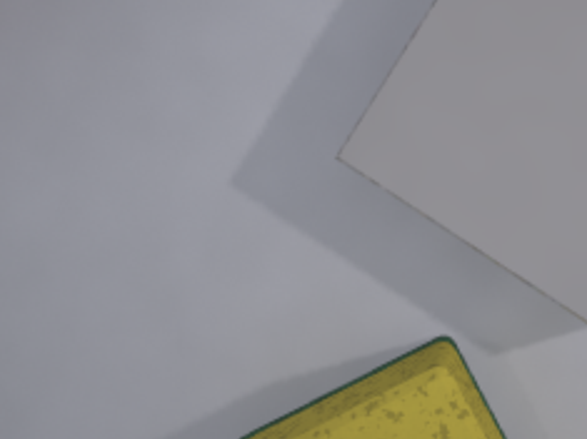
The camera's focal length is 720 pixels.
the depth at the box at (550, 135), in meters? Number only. 0.146
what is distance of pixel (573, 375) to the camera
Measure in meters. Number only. 0.169
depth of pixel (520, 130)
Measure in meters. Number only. 0.147
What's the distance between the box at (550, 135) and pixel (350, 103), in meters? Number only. 0.052
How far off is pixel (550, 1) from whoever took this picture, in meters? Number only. 0.144
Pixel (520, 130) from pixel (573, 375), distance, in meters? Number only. 0.065
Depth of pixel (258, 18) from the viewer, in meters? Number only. 0.182
